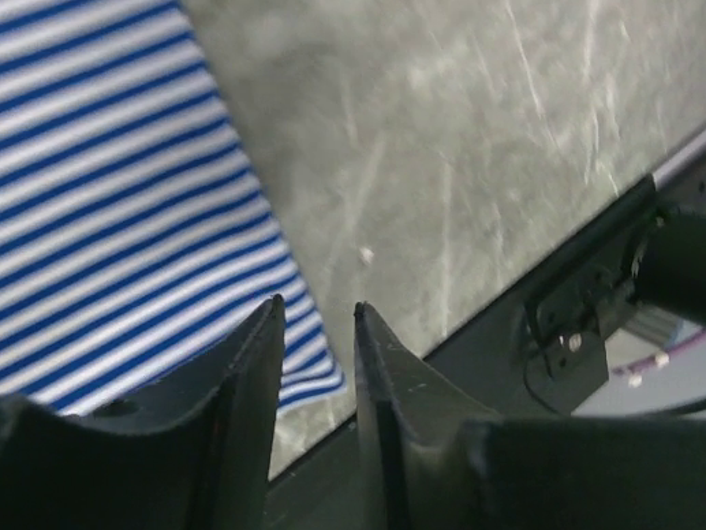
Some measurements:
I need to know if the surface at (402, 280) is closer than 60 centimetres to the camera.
Yep.
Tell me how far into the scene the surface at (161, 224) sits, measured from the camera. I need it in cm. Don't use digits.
Nineteen centimetres.
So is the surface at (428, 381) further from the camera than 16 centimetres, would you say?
Nope.
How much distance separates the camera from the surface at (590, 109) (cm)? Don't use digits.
Twenty-eight centimetres.
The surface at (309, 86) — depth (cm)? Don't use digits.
Twenty centimetres.
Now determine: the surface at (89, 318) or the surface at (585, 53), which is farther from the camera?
The surface at (585, 53).
